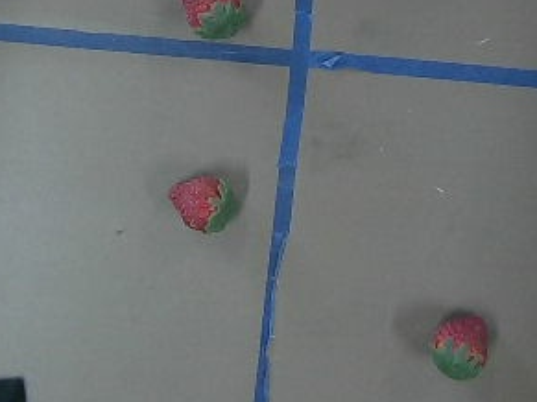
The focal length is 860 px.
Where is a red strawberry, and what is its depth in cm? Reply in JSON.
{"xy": [213, 8], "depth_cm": 45.1}
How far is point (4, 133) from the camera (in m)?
0.49
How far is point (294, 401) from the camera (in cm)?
50.4
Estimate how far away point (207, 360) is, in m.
0.50
